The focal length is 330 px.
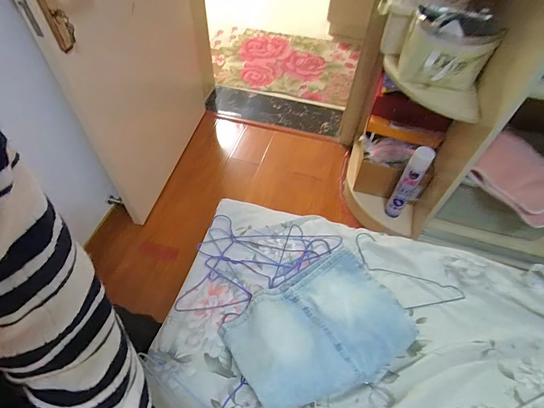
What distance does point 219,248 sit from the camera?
840 millimetres

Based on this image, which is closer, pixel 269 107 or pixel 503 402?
pixel 503 402

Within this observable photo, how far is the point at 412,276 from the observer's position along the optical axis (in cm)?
80.7

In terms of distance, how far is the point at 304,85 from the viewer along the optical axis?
83.94 inches

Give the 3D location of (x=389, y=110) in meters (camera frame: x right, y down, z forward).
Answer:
(0.466, -0.372, 1.341)

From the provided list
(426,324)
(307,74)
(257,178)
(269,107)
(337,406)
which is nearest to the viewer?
(337,406)

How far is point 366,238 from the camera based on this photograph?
2.813 ft

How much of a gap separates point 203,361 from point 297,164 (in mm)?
1235

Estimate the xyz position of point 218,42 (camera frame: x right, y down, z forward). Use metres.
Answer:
(-0.398, -1.196, 2.460)

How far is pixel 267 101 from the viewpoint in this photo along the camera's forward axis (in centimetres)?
207.4

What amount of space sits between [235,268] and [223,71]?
1781 mm

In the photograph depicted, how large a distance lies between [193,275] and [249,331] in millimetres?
228

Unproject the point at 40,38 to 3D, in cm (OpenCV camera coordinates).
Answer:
(-56.6, -40.4, 79.3)

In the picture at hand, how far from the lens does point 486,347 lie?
2.339 ft

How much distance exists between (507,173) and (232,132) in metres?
1.342

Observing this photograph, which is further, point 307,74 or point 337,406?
point 307,74

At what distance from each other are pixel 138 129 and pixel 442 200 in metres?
1.830

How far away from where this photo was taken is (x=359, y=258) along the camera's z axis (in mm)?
825

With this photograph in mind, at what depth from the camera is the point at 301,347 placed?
2.016 feet

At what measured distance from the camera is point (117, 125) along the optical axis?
6.875 ft

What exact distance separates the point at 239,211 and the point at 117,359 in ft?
2.168

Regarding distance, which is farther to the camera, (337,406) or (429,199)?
(429,199)

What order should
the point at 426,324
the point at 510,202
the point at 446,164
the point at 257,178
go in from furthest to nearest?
1. the point at 257,178
2. the point at 446,164
3. the point at 510,202
4. the point at 426,324
